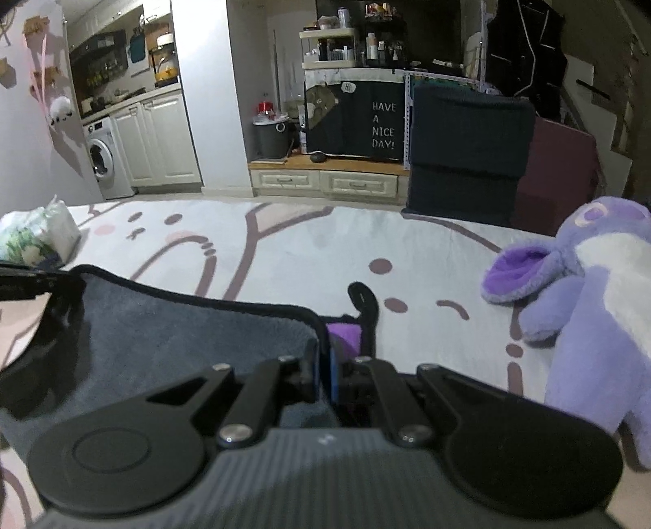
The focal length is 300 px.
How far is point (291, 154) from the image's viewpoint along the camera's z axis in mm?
1921

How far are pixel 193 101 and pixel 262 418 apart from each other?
2172 millimetres

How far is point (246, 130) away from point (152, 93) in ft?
2.815

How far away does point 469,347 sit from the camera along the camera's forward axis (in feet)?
0.598

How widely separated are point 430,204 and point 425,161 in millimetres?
151

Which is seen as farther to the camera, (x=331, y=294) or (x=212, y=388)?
(x=331, y=294)

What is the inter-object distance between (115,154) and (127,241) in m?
2.588

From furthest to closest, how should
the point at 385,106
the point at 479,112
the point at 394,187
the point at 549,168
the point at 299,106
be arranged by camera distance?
the point at 299,106 > the point at 394,187 > the point at 385,106 > the point at 549,168 > the point at 479,112

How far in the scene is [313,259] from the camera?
262mm

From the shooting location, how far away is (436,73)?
1.358 metres

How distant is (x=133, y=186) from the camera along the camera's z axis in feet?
7.533

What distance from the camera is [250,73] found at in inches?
63.91

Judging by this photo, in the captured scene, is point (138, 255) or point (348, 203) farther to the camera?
point (348, 203)

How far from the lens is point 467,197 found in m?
0.859

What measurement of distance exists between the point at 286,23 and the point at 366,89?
861mm

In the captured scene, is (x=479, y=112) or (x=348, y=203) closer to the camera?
(x=479, y=112)

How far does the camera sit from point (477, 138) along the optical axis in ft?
2.375

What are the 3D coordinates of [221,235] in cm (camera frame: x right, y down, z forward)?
(-10.9, -4.2, 30.1)

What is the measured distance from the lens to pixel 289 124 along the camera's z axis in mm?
1807

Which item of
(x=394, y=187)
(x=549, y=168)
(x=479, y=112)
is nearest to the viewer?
(x=479, y=112)

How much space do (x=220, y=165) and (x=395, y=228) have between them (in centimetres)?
198.8

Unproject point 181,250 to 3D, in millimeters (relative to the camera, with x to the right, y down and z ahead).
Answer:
(-148, -27, 287)

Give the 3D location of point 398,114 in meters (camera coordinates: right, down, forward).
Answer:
(0.418, -0.921, 1.515)
